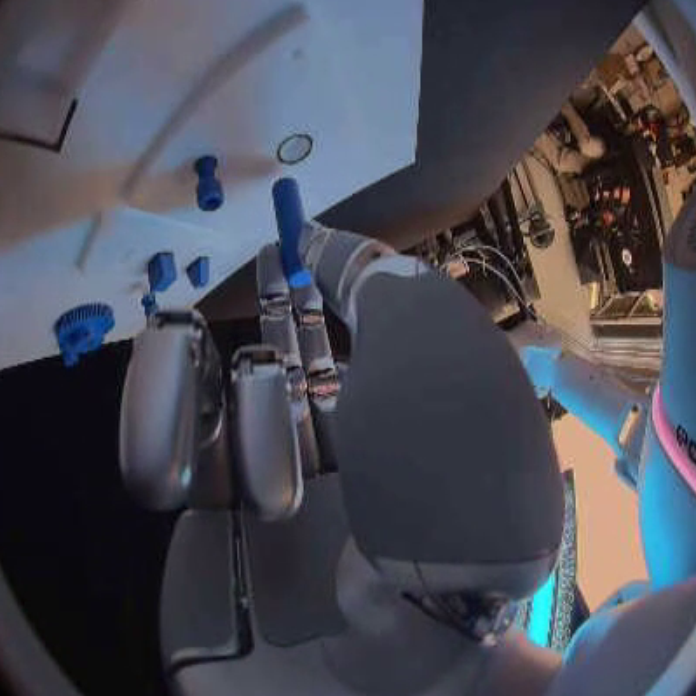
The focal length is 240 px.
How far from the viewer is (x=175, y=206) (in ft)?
0.36

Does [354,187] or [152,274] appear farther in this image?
[354,187]

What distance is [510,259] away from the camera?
0.49m

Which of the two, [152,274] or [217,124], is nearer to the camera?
[217,124]

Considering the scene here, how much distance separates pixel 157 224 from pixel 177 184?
0.03 m

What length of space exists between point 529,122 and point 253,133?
0.949 feet

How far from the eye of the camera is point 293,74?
0.08 meters

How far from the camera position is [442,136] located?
0.17 meters

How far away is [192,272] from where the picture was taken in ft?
0.57

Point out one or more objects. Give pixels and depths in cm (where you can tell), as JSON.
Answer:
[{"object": "white board", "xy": [157, 109]}, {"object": "blue gear", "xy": [81, 332]}, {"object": "shorter blue peg", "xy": [206, 180], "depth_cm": 9.3}]

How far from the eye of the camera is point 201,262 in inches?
6.84

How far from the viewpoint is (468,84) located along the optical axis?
4.44 inches

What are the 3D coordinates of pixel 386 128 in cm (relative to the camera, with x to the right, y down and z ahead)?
(2.6, -12.5, 13.7)

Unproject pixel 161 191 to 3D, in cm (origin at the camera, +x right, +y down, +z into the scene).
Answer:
(-10.1, -6.5, 9.2)

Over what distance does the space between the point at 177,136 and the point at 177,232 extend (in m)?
0.07

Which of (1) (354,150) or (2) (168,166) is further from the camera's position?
(1) (354,150)

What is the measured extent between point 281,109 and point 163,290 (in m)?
0.13

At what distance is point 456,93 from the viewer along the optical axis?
0.392 ft
